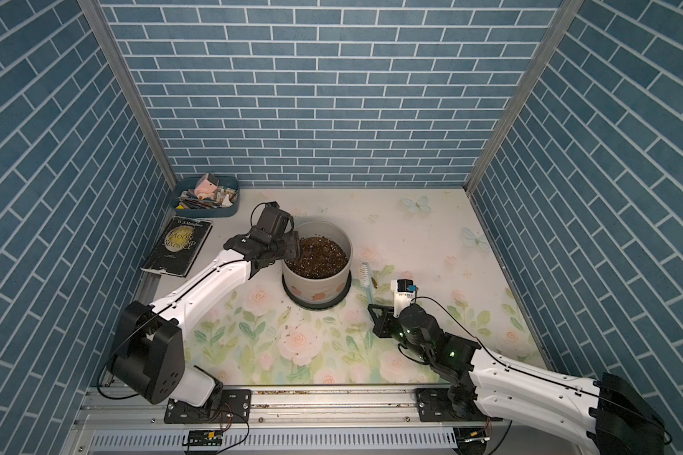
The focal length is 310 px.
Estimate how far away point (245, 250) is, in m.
0.59
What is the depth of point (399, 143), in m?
1.10
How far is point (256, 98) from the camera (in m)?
0.98
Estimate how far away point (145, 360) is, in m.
0.44
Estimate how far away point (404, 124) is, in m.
1.05
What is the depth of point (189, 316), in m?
0.46
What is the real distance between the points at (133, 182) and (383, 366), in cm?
92.3
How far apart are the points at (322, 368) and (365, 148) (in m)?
0.74
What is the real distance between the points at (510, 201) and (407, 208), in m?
0.33
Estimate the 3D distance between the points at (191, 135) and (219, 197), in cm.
24.2
